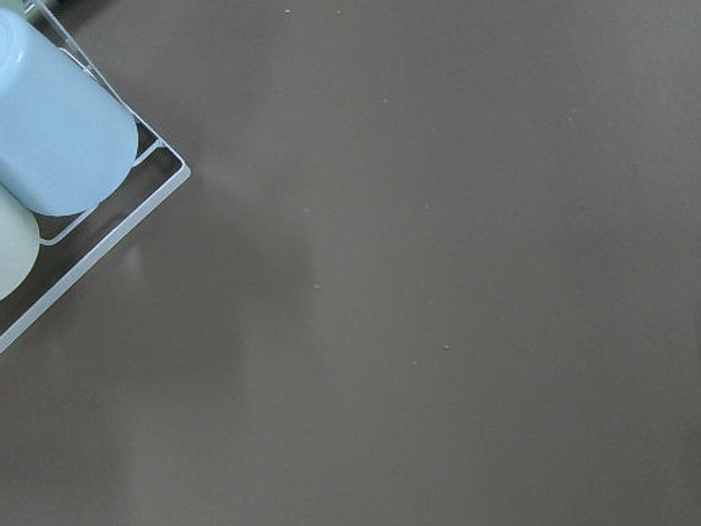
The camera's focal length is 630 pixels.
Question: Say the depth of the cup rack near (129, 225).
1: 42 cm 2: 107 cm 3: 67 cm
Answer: 1

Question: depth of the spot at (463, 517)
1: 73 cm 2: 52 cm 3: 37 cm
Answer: 3

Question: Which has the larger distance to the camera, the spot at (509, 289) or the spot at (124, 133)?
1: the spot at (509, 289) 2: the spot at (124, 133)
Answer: 1

